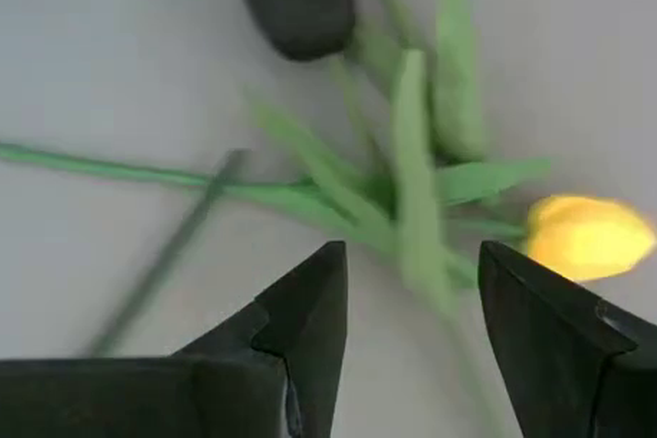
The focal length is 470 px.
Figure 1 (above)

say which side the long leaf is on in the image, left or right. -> Right
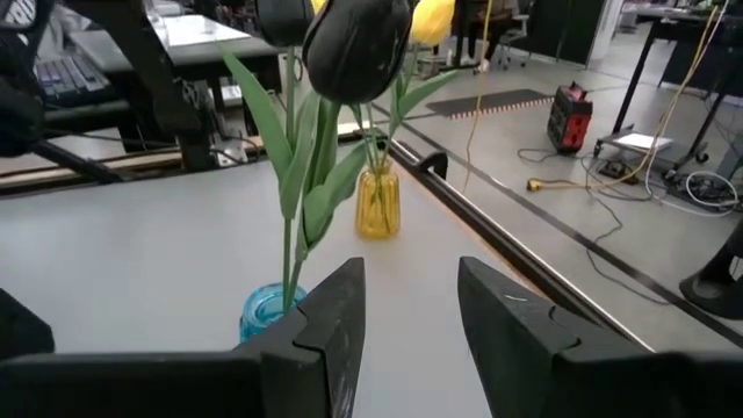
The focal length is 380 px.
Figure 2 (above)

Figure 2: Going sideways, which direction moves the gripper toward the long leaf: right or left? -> Left
